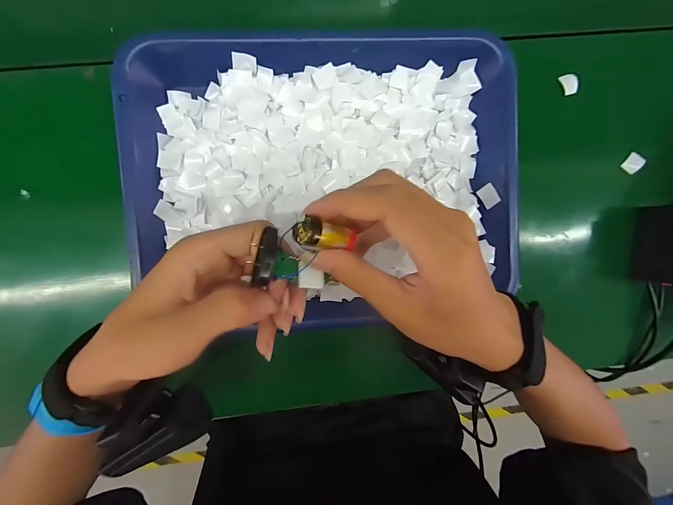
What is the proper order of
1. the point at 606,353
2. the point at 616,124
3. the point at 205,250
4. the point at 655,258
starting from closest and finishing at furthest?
the point at 205,250
the point at 655,258
the point at 606,353
the point at 616,124

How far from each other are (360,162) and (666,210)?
30.4cm

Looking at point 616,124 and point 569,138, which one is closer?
point 616,124

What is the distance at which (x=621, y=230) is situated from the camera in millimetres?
333

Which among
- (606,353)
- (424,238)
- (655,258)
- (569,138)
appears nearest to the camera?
(424,238)

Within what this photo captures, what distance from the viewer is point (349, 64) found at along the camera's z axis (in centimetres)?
26.5

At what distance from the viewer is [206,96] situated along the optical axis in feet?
0.884

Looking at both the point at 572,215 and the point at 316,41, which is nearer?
the point at 316,41

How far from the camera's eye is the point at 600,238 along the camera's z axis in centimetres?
35.5

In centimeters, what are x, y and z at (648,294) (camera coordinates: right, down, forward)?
(33.2, 4.5, 31.9)

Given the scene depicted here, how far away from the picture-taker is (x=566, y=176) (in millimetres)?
516

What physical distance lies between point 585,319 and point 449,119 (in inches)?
11.36

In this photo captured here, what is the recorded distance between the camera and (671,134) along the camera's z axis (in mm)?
374

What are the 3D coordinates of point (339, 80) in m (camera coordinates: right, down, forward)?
(0.003, -0.156, 0.272)

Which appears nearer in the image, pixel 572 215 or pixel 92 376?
pixel 92 376

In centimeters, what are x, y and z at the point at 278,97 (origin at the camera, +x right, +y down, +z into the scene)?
(-5.2, -13.9, 26.9)

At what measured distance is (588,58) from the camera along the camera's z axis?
464 millimetres

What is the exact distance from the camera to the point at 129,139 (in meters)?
0.247

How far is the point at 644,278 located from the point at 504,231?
172mm

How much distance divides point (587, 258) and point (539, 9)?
1.084 ft

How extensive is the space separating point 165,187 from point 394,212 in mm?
219

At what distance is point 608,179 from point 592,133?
0.081 meters

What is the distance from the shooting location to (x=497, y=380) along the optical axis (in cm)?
19.6
